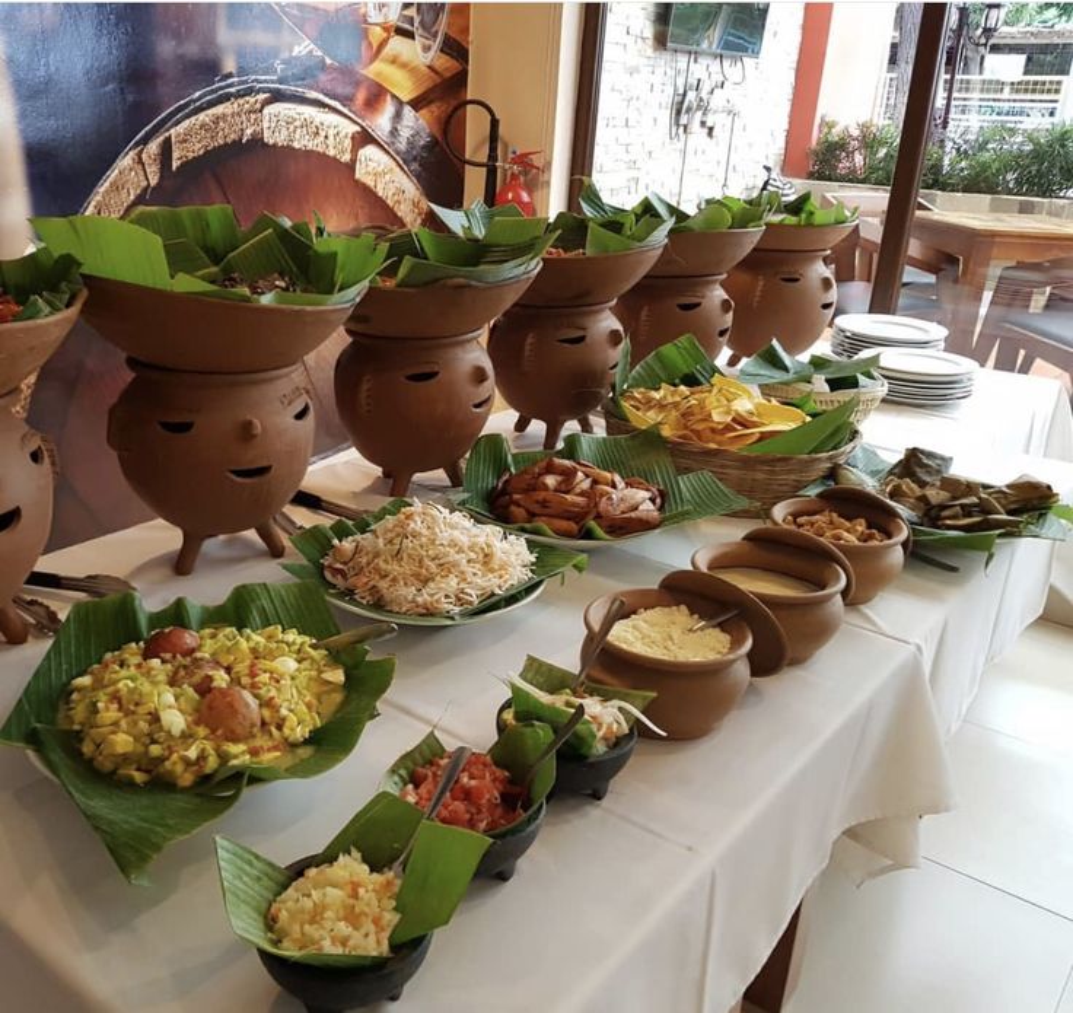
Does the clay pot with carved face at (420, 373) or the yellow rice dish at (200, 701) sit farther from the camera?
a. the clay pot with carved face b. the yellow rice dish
a
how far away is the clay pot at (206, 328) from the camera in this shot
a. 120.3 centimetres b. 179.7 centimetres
b
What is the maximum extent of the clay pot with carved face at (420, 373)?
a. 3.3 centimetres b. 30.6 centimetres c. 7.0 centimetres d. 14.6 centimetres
b
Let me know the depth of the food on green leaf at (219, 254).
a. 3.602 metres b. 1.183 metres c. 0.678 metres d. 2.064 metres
d
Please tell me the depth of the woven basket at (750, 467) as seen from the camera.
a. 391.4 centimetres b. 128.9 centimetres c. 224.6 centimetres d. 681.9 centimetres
c
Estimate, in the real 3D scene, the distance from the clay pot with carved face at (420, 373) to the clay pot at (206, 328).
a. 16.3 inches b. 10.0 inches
a
